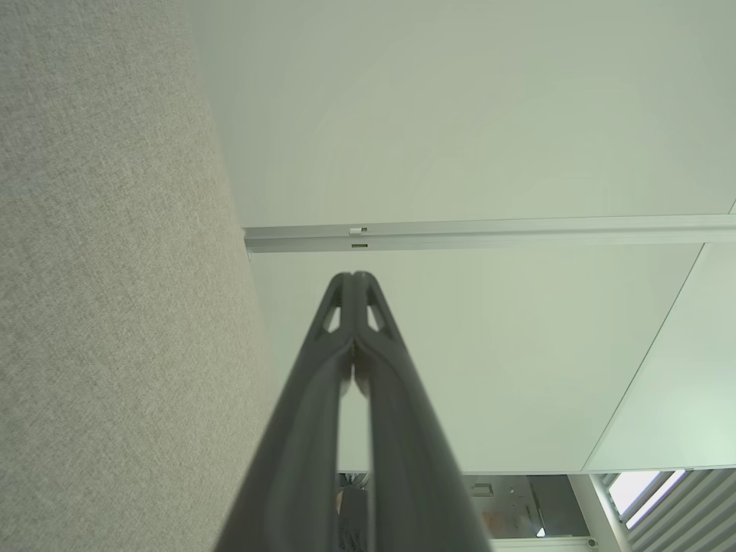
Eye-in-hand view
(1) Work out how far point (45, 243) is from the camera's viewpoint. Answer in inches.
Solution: 5.9
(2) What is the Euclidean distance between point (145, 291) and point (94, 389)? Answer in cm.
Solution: 6.3
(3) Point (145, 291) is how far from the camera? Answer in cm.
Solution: 22.0
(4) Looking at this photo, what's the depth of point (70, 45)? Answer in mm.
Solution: 161
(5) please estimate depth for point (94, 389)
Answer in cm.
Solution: 17.9
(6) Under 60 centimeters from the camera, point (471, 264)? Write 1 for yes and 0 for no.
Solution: 0
